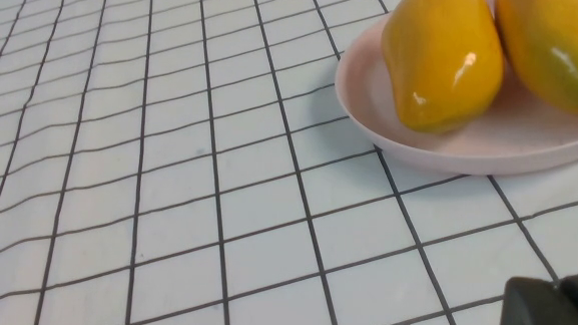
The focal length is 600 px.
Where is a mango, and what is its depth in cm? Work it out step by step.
Position in the image: (439, 38)
Endpoints: (386, 67), (499, 41)
Size in the image = √((499 - 386)² + (67 - 41)²) = 116 px
Actual size ≈ 6.1 cm
Distance from the camera = focal length · actual size / size in the image = 600 · 6.1 / 116 = 31.6 cm
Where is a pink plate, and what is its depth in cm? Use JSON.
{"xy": [524, 135], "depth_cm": 33.0}
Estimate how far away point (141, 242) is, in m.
0.336
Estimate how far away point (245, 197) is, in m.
0.346
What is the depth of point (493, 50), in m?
0.318
